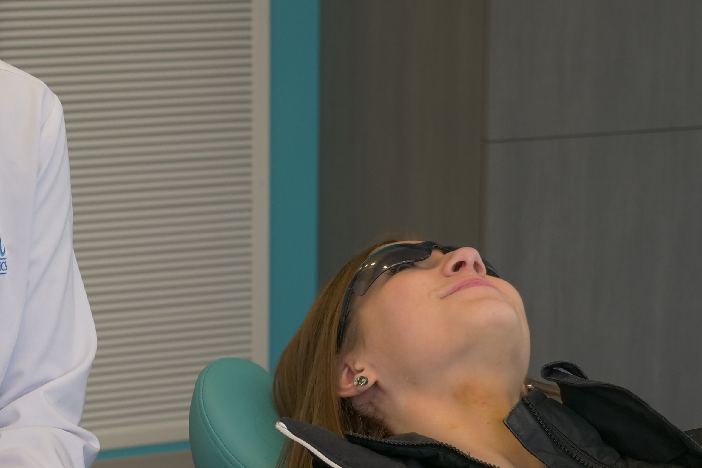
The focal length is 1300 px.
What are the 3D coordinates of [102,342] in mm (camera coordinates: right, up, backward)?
(-589, -259, -3055)

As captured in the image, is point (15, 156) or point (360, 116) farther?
point (360, 116)

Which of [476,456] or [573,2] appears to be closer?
[476,456]

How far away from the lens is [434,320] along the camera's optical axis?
168 cm

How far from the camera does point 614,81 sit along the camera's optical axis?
2.67m

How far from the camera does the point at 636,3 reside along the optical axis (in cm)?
265

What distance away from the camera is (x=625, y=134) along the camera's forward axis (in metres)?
2.71

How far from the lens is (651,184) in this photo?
276cm

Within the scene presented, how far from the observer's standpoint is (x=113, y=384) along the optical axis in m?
3.08

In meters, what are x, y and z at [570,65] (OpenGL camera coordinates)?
(0.43, 0.33, -2.62)

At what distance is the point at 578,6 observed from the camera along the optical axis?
8.52 ft

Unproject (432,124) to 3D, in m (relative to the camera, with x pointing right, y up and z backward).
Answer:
(0.17, 0.23, -2.75)

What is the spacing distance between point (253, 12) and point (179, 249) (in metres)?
0.59

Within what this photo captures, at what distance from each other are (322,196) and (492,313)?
1.57 meters

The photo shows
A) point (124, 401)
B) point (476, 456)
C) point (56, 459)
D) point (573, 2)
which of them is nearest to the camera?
point (56, 459)

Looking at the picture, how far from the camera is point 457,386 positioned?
1.70 m

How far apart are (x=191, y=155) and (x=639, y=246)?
102 cm

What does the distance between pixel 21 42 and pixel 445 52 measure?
0.93m

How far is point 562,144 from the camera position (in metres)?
2.65

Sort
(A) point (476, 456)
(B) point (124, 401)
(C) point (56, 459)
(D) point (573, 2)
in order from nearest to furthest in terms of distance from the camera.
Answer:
(C) point (56, 459) → (A) point (476, 456) → (D) point (573, 2) → (B) point (124, 401)

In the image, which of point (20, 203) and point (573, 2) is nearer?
point (20, 203)

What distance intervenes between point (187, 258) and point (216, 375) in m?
1.33

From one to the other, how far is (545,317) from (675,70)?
562 millimetres
